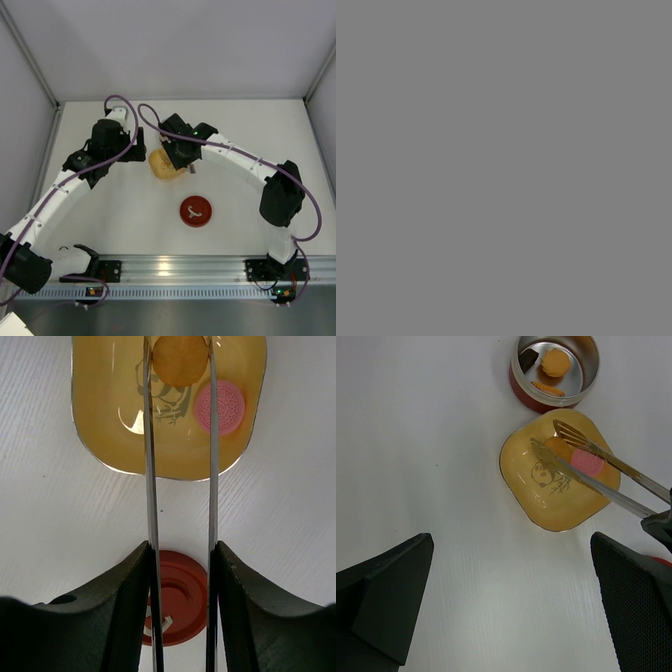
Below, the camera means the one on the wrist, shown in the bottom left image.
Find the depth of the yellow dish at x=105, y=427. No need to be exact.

24 cm.

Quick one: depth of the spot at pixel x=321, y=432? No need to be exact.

25 cm.

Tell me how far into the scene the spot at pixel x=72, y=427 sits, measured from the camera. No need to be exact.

25 cm.

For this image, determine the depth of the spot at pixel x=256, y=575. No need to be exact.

9 cm.

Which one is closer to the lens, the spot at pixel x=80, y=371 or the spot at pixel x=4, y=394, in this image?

The spot at pixel x=80, y=371.

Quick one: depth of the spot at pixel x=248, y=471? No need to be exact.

26 cm.

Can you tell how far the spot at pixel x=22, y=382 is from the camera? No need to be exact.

24 cm.

